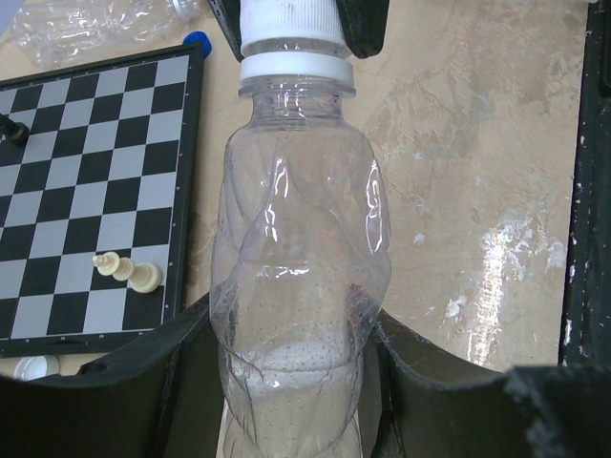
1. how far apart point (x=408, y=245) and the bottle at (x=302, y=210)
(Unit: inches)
8.9
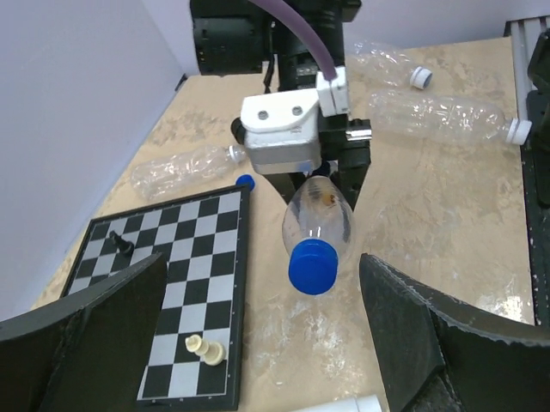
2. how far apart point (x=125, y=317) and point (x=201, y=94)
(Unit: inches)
29.8
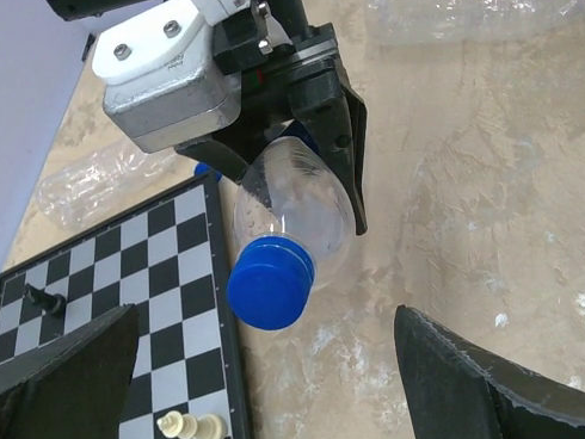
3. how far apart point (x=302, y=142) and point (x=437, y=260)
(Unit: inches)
6.9
